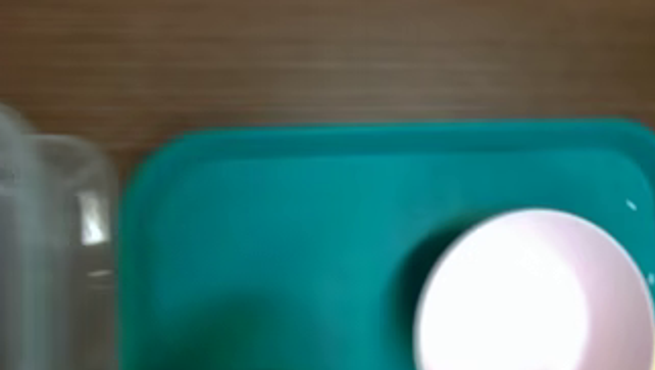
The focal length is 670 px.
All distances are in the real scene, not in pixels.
The spot at pixel (366,185) and the spot at pixel (70,154) are 14.4 cm apart.
The spot at pixel (62,276) sits 32.0 cm from the camera.
Going straight from the spot at pixel (356,41) to the spot at pixel (62,242) covers 17.6 cm.
